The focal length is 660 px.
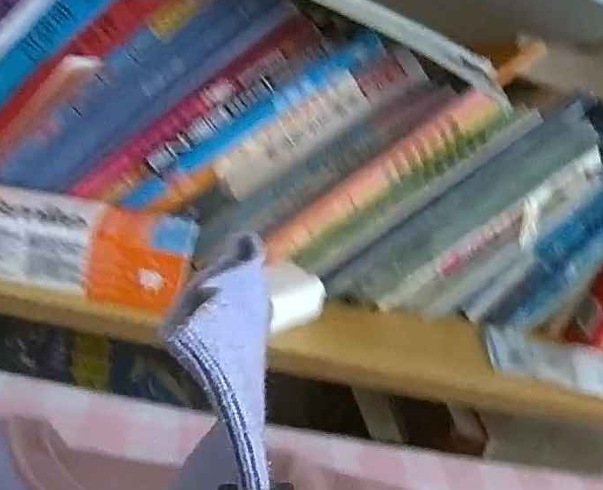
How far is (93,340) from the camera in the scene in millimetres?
500

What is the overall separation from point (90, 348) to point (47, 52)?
0.754ft

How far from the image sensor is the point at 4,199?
386mm

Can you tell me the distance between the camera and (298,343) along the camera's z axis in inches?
15.61

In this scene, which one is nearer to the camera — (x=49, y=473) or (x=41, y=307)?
(x=49, y=473)

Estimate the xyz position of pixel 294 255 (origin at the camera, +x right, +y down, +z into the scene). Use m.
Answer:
(-0.004, 0.007, 0.439)

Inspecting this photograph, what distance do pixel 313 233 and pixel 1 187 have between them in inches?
8.16

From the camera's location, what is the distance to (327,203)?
0.432 m

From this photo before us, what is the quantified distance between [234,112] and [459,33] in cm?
25.6

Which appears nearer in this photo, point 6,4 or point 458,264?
point 6,4

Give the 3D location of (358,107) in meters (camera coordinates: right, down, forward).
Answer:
(0.037, -0.090, 0.424)

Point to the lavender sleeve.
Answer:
[230,349]

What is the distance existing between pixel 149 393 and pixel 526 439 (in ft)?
0.997

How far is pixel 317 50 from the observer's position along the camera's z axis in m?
0.387

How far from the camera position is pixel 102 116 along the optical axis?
0.402 m

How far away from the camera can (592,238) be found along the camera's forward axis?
1.467ft

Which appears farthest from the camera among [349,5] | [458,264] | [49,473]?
[458,264]

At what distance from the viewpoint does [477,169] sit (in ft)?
1.404
